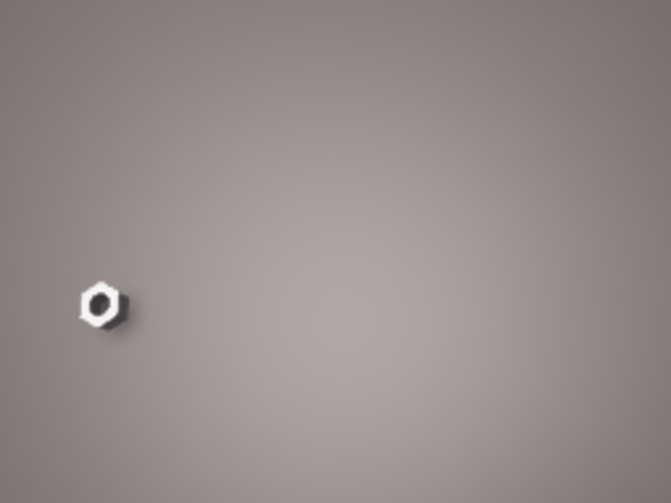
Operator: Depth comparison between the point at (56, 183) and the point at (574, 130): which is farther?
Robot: point at (56, 183)
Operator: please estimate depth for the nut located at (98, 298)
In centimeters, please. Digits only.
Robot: 20.0
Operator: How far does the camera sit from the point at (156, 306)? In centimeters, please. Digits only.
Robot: 19.7
